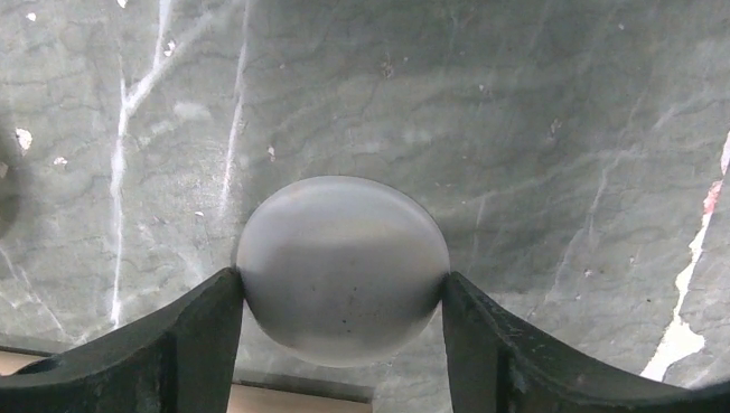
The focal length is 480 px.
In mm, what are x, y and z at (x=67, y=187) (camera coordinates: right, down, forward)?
(-85, -5, 138)

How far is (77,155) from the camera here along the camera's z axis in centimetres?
13.3

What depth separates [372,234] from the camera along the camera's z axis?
126 millimetres

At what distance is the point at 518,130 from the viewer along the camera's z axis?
5.08 inches

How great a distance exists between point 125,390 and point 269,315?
2.62 inches

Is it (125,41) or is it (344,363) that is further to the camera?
(344,363)

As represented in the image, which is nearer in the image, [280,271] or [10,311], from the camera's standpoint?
[280,271]

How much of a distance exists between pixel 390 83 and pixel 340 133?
0.018 metres

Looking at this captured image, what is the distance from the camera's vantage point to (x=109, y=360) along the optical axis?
0.252ft

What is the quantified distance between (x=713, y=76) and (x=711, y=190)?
33 millimetres

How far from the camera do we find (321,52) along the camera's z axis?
0.396ft

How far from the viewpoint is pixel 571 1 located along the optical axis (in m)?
0.115

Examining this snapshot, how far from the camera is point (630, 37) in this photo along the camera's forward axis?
11.8 cm

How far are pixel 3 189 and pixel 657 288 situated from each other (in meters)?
0.200

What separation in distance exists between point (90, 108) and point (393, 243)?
8.8 cm

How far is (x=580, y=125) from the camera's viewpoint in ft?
0.421

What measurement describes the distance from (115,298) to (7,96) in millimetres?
66

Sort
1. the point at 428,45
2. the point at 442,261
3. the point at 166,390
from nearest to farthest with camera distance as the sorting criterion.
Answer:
the point at 166,390, the point at 428,45, the point at 442,261

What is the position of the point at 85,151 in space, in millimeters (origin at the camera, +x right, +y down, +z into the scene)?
(-77, -15, 133)

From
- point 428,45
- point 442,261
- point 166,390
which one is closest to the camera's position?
point 166,390

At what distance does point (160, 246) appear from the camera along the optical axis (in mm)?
146

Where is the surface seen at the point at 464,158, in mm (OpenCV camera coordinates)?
(27, -13, 133)
